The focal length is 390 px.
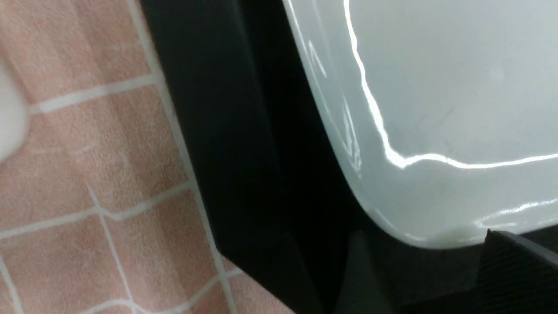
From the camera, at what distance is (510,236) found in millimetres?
110

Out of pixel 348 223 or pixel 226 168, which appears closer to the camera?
pixel 226 168

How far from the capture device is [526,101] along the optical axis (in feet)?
0.464

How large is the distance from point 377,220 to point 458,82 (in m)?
0.056

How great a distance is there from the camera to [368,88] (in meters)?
0.136

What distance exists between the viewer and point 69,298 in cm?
15.1

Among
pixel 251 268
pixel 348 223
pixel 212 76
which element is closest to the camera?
pixel 212 76

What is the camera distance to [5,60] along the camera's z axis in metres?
0.121

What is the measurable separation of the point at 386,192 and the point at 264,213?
0.049 m

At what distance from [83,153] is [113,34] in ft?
0.131

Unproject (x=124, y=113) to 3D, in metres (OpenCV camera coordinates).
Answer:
(-0.051, -0.016, 0.130)

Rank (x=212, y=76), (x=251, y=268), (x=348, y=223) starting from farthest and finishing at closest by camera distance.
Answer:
(x=348, y=223)
(x=251, y=268)
(x=212, y=76)

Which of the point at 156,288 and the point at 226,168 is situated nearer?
the point at 226,168

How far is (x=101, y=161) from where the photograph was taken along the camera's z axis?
0.131 meters

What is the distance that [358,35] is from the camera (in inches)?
5.16

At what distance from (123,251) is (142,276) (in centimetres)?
1.2

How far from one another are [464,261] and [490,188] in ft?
0.109

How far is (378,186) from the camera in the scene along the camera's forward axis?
0.142 meters

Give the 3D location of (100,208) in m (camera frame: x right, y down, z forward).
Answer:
(-0.063, 0.016, 0.138)

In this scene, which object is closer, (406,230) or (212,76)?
(212,76)

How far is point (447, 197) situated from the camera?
0.144 m

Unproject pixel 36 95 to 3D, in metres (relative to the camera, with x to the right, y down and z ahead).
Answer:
(-0.077, -0.021, 0.125)
